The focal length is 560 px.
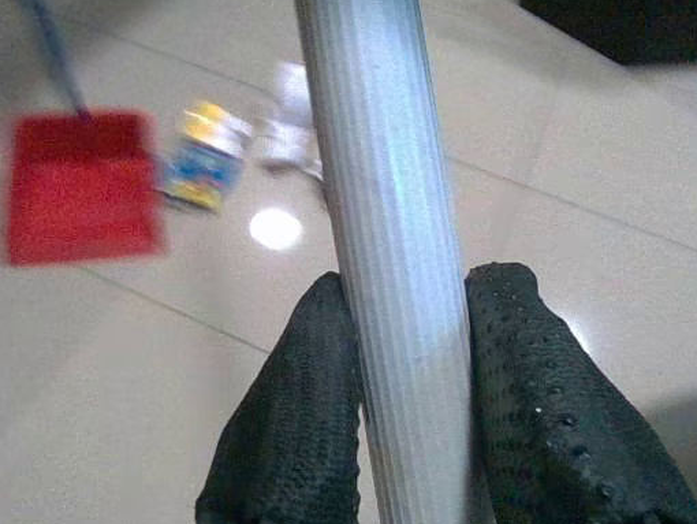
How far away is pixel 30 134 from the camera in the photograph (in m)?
1.00

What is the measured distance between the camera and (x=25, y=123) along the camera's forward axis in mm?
983

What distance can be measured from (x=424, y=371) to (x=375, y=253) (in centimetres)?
2.0

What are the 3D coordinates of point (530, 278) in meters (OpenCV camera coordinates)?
(0.031, 0.003, 0.092)

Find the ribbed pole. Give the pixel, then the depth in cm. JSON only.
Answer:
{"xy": [383, 242], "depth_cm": 8.7}

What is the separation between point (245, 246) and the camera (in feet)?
3.33

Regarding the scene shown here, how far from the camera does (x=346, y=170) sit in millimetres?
90

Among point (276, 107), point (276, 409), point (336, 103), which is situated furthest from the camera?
point (276, 107)

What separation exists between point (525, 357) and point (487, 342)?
0.036 feet

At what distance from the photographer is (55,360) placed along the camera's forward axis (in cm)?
87.3

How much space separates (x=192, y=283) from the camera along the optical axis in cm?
96.3

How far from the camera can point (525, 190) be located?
1.17m

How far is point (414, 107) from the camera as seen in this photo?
0.287ft

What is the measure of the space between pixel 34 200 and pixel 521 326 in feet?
3.67

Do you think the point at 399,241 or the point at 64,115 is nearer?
the point at 399,241

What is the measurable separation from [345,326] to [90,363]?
897 millimetres

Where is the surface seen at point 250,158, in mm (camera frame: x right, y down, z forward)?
(-200, -214, 1139)

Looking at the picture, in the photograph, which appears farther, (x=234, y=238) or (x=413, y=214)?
(x=234, y=238)
